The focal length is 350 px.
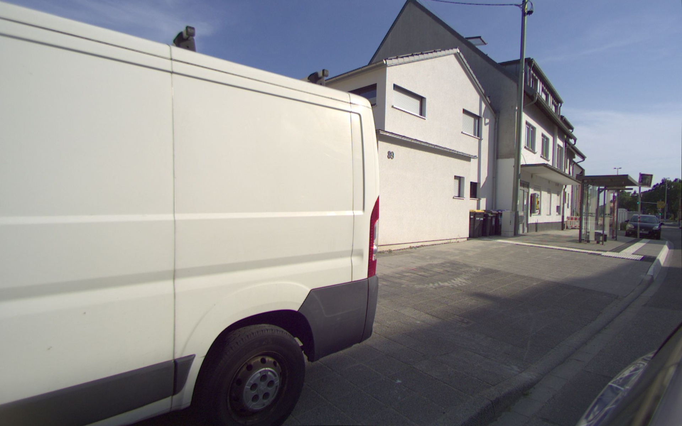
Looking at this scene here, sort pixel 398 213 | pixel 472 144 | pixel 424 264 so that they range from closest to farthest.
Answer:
1. pixel 424 264
2. pixel 398 213
3. pixel 472 144

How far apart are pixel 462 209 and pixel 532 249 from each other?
2917 millimetres

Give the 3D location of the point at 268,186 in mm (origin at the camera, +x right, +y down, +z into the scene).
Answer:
(-398, -124, 2066)

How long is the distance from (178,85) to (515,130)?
17.2 metres

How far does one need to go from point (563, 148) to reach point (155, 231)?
28.5 metres

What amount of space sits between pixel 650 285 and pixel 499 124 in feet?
35.9

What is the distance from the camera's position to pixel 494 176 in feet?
54.3

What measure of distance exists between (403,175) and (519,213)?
821 centimetres

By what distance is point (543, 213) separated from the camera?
66.9ft

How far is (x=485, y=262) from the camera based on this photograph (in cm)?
856

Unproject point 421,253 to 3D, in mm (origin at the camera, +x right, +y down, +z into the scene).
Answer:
(2273, 1145, 9468)

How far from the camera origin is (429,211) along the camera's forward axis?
11339mm

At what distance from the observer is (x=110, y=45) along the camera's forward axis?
5.12 feet

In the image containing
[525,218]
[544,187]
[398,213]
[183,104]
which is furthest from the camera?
[544,187]

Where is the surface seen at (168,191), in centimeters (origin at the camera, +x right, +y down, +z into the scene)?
(-82, -8, 173)

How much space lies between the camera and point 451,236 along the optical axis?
12.4 meters

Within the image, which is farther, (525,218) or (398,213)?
(525,218)

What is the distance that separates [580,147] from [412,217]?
25671mm

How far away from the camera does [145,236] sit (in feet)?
5.45

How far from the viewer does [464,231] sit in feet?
42.8

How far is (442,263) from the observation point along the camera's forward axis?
26.9 feet

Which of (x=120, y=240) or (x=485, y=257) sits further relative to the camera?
(x=485, y=257)

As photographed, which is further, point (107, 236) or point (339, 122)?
point (339, 122)
